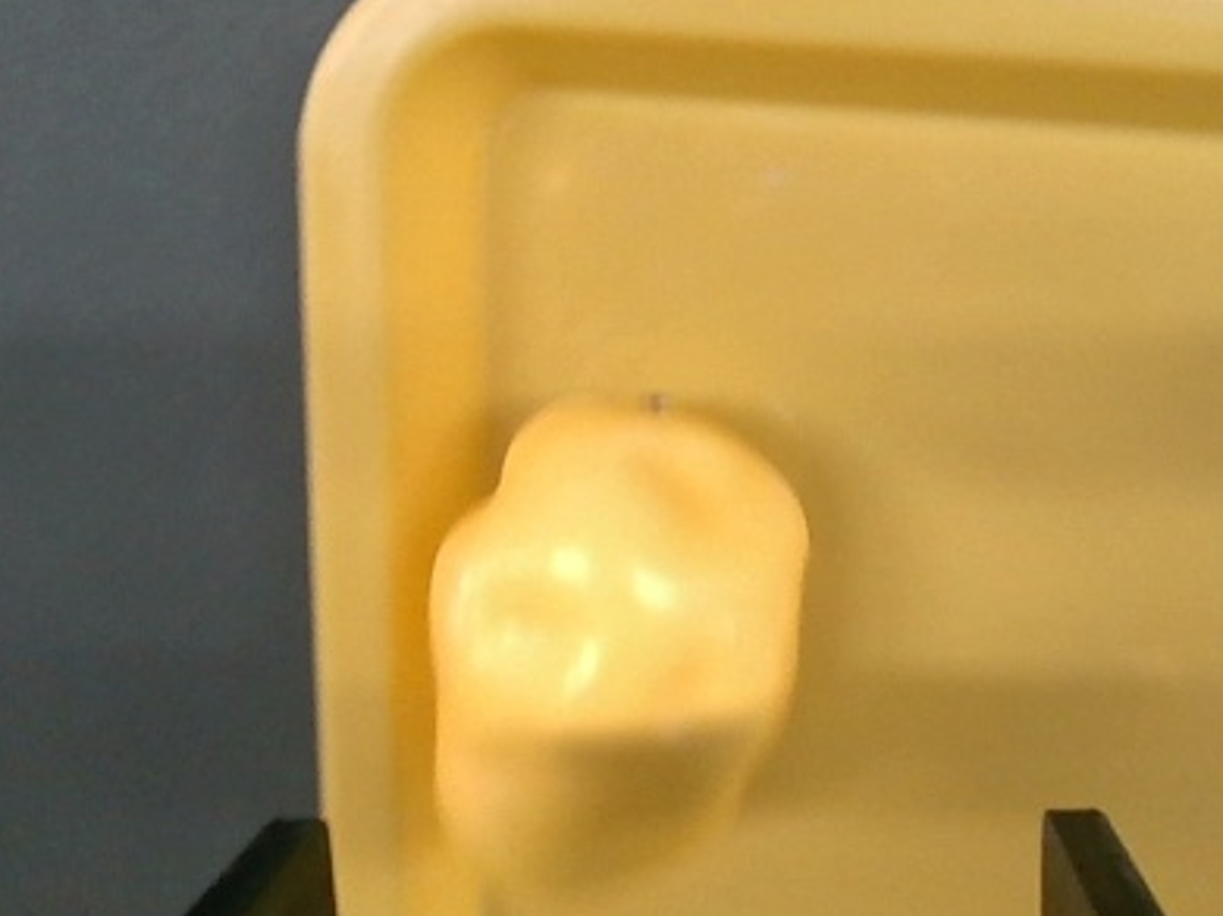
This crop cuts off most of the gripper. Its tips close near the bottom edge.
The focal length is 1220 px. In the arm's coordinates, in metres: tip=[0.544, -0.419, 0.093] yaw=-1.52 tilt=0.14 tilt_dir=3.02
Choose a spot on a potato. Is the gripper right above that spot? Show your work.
Potato: at (619, 628)
Where the gripper would land: (716, 726)
Gap right in the image ≈ -0.015 m
Gap up in the image ≈ 0.021 m
Image right, in the arm's axes = (cos(yaw), sin(yaw)) = (cos(-1.52), sin(-1.52)) = (0.051, -0.999)
Image up, in the arm's axes = (-sin(yaw), cos(yaw)) = (0.999, 0.051)
Move = gap right × image right + gap up × image up = -0.015 × (0.051, -0.999) + 0.021 × (0.999, 0.051) = (0.020, 0.016) m
Target = tip + move = (0.544, -0.419) + (0.020, 0.016) = (0.564, -0.403) m
Length of the move = √(0.020² + 0.016²) = 0.026 m
Lined up (within 0.02 m)? 0.026 ≥ 0.02, so no
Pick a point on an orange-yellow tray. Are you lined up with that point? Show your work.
Orange-yellow tray: at (1168, 293)
Where the gripper would land: (716, 726)
Gap right in the image ≈ 0.086 m
Gap up in the image ≈ 0.070 m
Image right, in the arm's axes = (cos(yaw), sin(yaw)) = (cos(-1.52), sin(-1.52)) = (0.051, -0.999)
Image up, in the arm's axes = (-sin(yaw), cos(yaw)) = (0.999, 0.051)
Move = gap right × image right + gap up × image up = 0.086 × (0.051, -0.999) + 0.070 × (0.999, 0.051) = (0.074, -0.082) m
Target = tip + move = (0.544, -0.419) + (0.074, -0.082) = (0.618, -0.501) m
Length of the move = √(0.074² + (-0.082)²) = 0.110 m
Lined up (within 0.02 m)? 0.110 ≥ 0.02, so no
